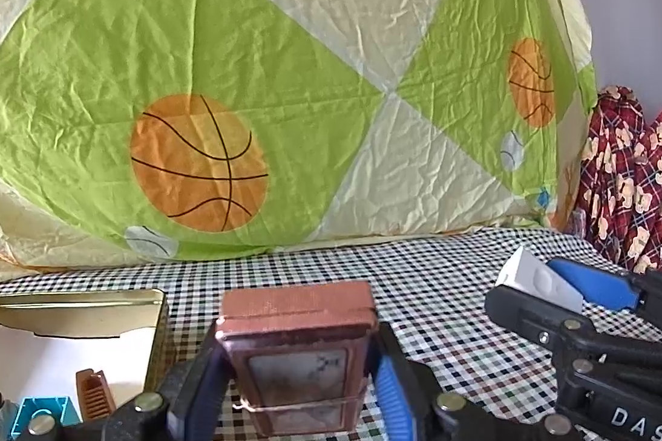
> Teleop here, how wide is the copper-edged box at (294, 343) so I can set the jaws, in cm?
3.7 centimetres wide.
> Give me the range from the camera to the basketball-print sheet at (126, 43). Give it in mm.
Approximately 325 millimetres.
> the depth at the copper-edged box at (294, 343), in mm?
Depth: 92 millimetres.
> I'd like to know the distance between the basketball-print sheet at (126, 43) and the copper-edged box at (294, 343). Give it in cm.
37.7 centimetres
